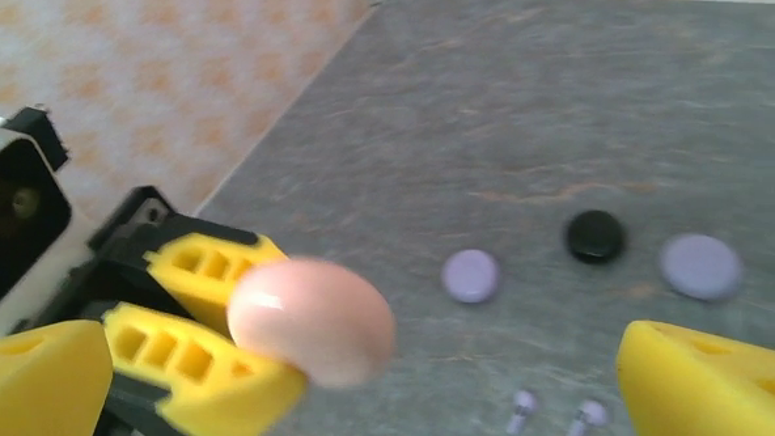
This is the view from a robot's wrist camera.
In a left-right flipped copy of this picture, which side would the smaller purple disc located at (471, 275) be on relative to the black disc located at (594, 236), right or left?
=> right
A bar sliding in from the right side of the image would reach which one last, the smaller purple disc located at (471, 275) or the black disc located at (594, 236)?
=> the smaller purple disc
